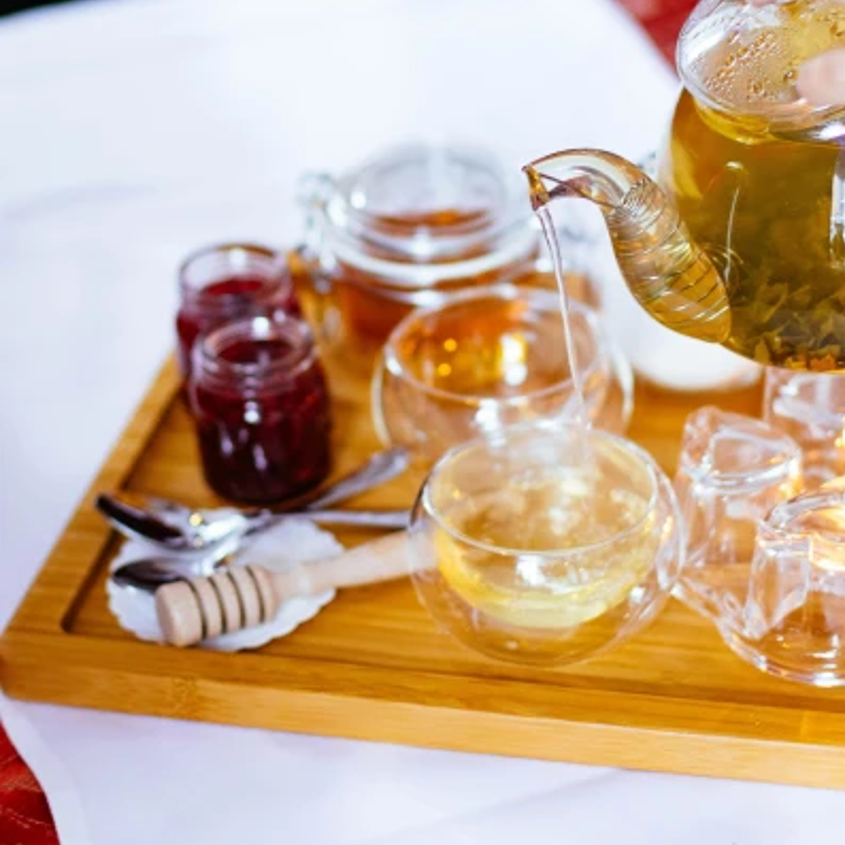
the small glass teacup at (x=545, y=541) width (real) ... 85mm
